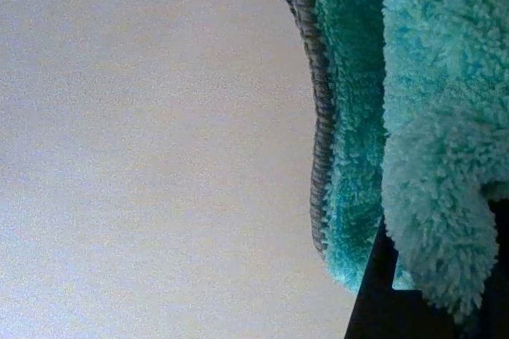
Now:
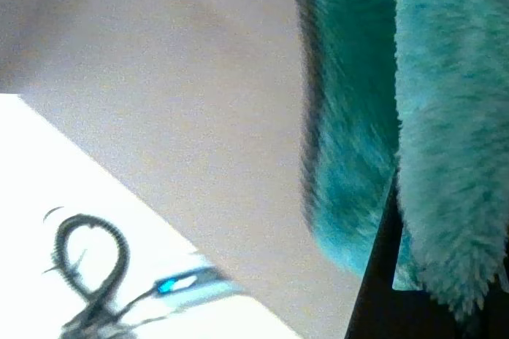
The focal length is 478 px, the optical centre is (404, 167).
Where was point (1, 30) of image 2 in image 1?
out of view
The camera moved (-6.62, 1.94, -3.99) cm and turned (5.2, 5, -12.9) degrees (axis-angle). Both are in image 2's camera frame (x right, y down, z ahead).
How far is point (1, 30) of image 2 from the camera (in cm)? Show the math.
In image 1: out of view, so can't triangulate
Depth by eye ≈ 14.7 cm
